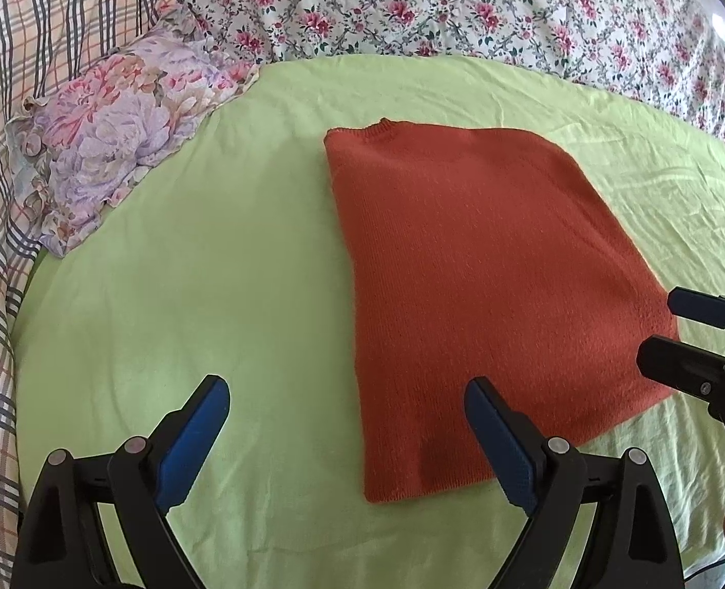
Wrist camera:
Between the light green bed sheet at [209, 265] and the surface at [172, 162], the one lying at greater depth is the surface at [172, 162].
The range from the camera to the surface at [571, 96] is 36.8 cm.
Seen from the camera, of the surface at [323, 145] and the surface at [514, 232] the further one is the surface at [323, 145].
The surface at [255, 286] appears at a camera distance of 23.1 cm.
The direct distance between the light green bed sheet at [209, 265] and the surface at [514, 232] works out to 23.9 cm.
Between the surface at [172, 162] and the surface at [587, 175], the distance is 55.1 cm.
